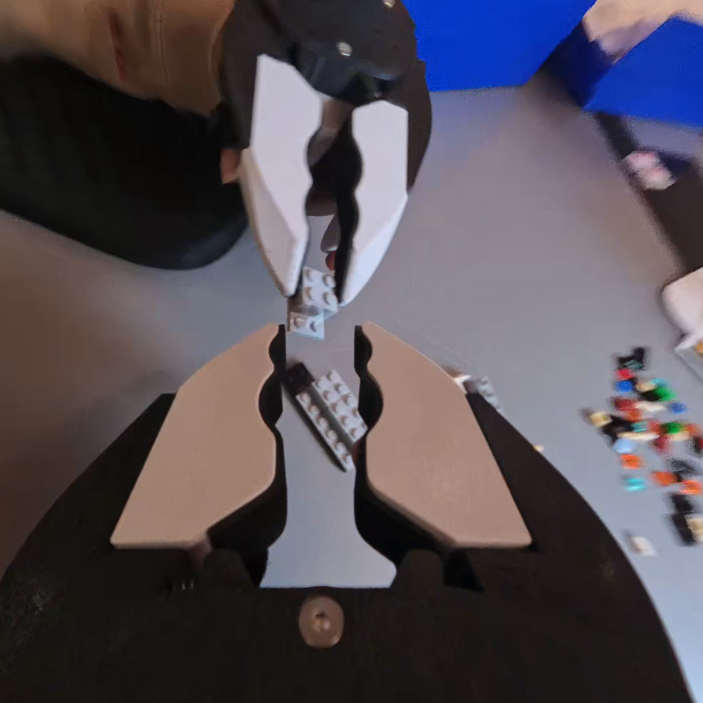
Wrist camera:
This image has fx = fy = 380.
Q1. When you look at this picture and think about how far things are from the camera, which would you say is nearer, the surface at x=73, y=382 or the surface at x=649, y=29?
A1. the surface at x=73, y=382

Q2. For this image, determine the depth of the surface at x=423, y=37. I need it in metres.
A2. ~0.325 m

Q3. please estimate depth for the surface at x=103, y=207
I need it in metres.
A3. ~0.204 m

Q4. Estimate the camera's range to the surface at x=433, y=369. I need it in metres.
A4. ~0.105 m

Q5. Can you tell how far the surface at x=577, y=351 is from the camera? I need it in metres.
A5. ~0.296 m

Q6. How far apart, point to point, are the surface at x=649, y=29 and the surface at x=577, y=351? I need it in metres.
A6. ~0.408 m

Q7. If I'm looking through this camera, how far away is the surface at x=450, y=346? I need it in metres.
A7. ~0.262 m

